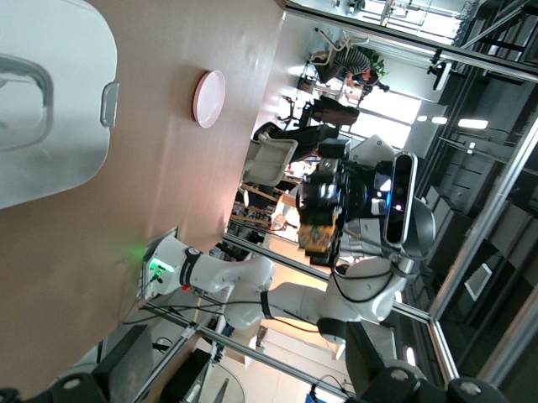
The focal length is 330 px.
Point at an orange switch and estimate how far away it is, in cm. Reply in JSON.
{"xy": [318, 239], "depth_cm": 36.4}
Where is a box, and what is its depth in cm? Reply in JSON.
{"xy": [50, 101], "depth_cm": 37.9}
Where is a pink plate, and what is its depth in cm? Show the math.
Location: (209, 97)
Opposite edges: (208, 71), (208, 127)
Span in pixels = 127 - 71 = 56 px
Physical span ≈ 18.7 cm
Distance = focal length · physical span / span in pixels = 330 · 18.7 / 56 = 110.2 cm
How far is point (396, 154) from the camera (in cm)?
38.1
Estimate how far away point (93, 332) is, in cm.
90.8
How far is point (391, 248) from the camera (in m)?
0.419
